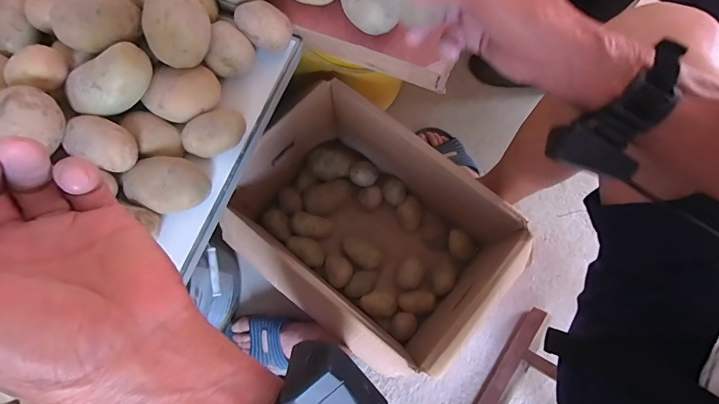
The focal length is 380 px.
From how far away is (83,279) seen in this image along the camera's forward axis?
0.18 m

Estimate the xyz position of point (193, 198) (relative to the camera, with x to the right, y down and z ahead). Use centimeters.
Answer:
(-17.3, -0.3, 40.1)

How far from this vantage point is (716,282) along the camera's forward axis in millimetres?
362

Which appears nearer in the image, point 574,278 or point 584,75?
point 584,75

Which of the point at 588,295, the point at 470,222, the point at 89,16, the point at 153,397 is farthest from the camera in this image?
the point at 470,222

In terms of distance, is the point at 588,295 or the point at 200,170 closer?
the point at 200,170

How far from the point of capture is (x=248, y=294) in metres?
0.79

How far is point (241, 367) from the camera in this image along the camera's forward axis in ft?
0.65

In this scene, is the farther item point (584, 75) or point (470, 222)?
point (470, 222)

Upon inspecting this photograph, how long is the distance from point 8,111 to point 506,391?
2.684ft

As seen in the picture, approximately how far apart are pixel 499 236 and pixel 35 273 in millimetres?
614

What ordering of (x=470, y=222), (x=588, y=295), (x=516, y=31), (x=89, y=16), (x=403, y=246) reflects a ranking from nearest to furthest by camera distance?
(x=516, y=31), (x=89, y=16), (x=588, y=295), (x=470, y=222), (x=403, y=246)

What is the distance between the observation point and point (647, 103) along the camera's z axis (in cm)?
28.4

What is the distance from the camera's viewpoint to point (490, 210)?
592mm

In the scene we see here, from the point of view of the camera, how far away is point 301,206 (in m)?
0.79

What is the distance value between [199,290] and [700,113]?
60.3 centimetres

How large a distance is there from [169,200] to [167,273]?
0.22m

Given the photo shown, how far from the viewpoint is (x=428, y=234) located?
0.77 meters

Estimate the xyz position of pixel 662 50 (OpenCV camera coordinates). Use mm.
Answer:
(223, -112, 282)

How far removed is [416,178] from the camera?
2.328 feet

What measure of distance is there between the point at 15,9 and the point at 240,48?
0.748ft

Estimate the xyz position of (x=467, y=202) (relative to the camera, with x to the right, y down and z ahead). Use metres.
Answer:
(0.176, 0.000, 0.628)

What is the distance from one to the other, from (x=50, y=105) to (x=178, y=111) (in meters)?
0.11
